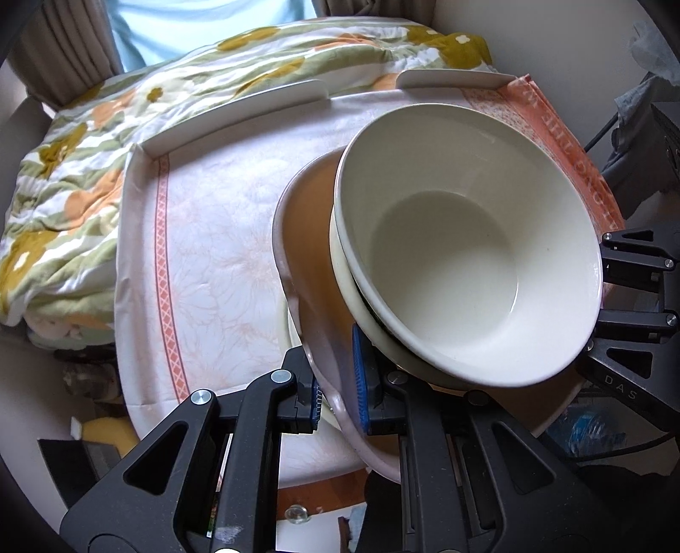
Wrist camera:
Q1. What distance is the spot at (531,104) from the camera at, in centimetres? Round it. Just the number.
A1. 31

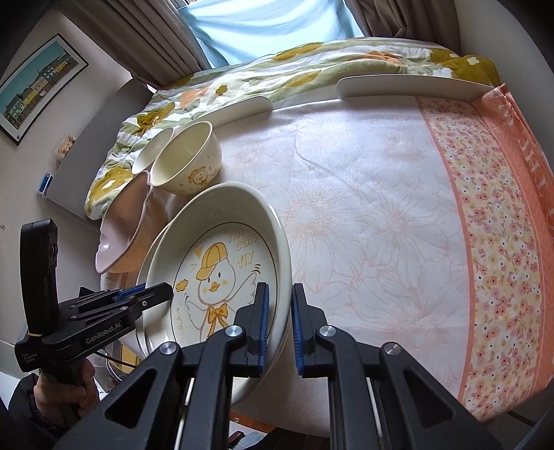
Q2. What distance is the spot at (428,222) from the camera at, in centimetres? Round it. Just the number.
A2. 15

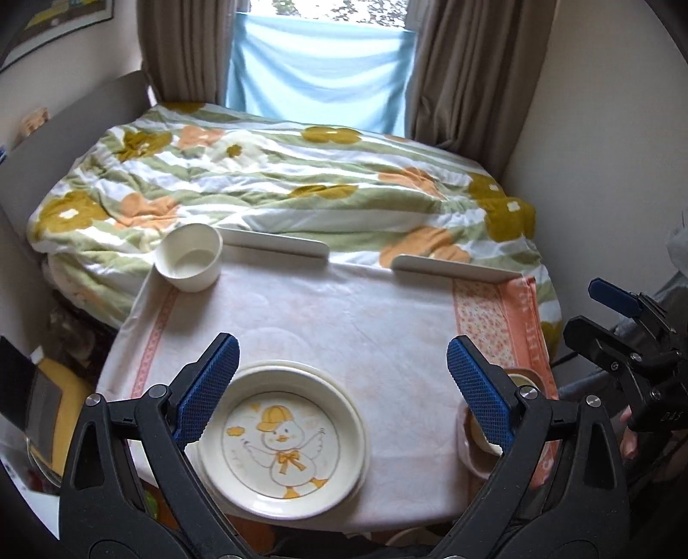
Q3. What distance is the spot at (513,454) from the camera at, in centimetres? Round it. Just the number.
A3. 4

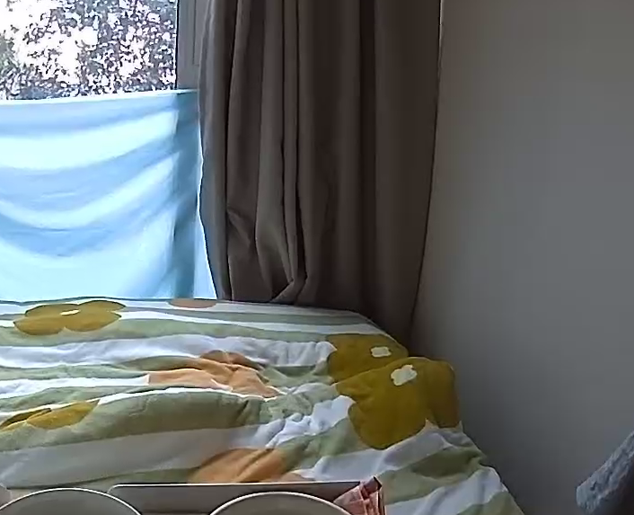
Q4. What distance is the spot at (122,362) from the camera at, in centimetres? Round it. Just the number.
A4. 111

